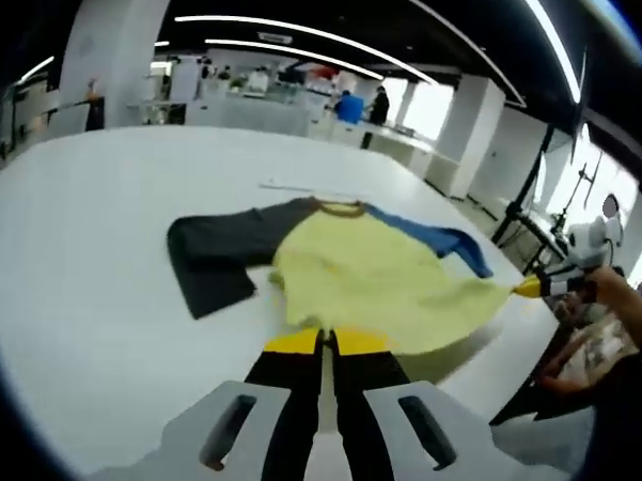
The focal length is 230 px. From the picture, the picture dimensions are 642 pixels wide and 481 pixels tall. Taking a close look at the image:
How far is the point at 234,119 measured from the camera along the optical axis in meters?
0.926

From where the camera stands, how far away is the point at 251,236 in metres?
0.337

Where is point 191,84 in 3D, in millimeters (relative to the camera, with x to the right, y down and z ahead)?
(-1271, -1496, 1553)

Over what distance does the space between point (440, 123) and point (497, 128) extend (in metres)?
1.407

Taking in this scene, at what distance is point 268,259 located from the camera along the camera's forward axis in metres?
0.315

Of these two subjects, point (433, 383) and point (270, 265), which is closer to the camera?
point (433, 383)

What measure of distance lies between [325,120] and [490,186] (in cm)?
388.1

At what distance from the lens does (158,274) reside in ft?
0.775

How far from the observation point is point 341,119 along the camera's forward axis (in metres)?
2.447

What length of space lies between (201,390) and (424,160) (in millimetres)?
3394

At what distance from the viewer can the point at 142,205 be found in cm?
32.6

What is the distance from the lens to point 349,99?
7.492ft

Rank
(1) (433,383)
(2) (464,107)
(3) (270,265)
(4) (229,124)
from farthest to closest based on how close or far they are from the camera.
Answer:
(2) (464,107) > (4) (229,124) > (3) (270,265) > (1) (433,383)

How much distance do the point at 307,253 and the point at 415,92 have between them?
6.475 metres

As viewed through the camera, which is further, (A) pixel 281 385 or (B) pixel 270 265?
(B) pixel 270 265

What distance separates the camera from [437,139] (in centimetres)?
405.0

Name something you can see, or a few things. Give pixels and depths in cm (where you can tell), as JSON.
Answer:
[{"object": "blue sleeve", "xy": [443, 238], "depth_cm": 51.2}, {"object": "white table", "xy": [80, 259]}, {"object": "long-sleeved shirt", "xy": [369, 270], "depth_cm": 34.1}, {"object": "dark grey sleeve", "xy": [215, 254], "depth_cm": 26.9}]

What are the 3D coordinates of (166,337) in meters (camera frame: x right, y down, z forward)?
(-0.161, 0.102, 0.180)
